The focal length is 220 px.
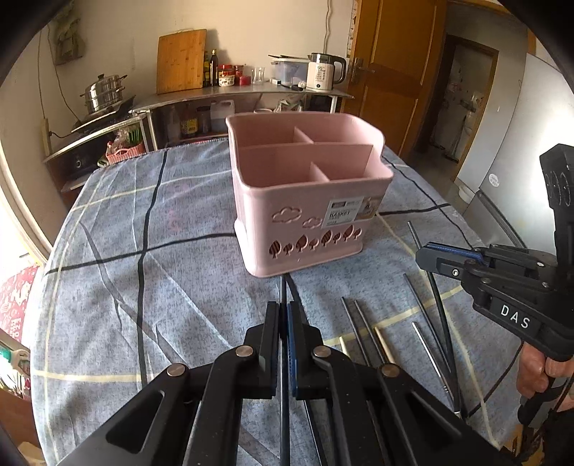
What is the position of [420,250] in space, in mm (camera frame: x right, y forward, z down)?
(109, 153, 0)

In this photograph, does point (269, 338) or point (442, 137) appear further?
point (442, 137)

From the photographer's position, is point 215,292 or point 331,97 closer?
point 215,292

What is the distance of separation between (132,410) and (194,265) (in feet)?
0.641

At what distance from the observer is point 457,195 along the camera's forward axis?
1.877m

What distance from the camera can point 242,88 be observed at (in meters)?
0.963

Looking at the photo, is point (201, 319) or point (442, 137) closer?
point (201, 319)

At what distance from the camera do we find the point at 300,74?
1.013 m

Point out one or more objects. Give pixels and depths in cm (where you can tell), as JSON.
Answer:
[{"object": "wooden door", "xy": [391, 72]}, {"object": "metal counter", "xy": [244, 93], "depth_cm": 87.2}, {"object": "fridge", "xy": [520, 143]}, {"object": "tablecloth", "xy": [144, 287], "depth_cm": 20.3}, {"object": "black chopstick", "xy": [284, 290]}, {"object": "pink utensil basket", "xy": [305, 201], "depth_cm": 17.2}]

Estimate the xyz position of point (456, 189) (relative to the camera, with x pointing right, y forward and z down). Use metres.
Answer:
(2.055, 1.977, -0.739)

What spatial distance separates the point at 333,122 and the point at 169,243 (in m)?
0.239

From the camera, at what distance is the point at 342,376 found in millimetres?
65

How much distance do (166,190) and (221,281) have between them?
203 millimetres

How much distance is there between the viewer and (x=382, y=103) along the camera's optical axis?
1.148m

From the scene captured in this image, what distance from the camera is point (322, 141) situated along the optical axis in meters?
0.225

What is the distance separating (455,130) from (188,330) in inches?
162.38

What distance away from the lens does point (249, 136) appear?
0.195 m

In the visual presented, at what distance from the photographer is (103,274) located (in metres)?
0.203
